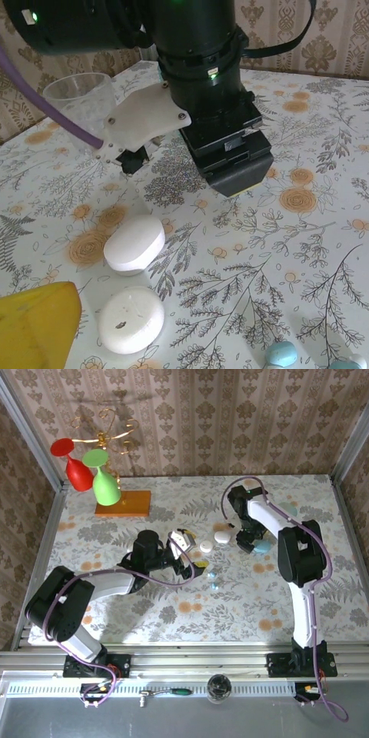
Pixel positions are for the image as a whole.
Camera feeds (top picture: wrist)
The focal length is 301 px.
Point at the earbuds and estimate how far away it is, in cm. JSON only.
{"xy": [282, 354], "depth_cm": 20.0}
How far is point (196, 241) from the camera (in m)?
0.292
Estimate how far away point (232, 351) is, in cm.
21.5
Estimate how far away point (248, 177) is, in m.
0.263
